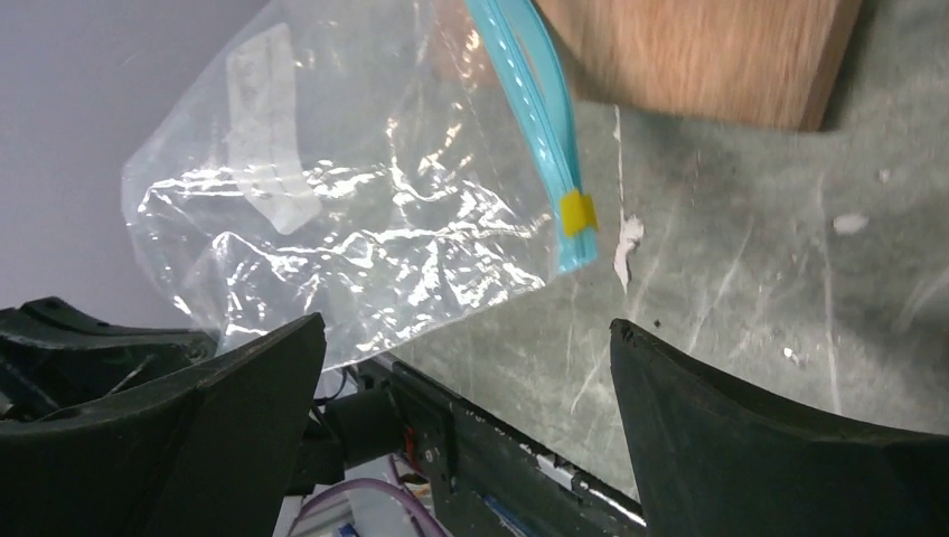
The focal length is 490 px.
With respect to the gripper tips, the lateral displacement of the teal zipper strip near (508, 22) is 15 millimetres to the right.
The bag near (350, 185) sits 133 millimetres from the gripper's fingertips.
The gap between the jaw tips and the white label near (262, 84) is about 187 millimetres.
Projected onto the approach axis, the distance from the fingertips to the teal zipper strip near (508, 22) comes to 106 millimetres.
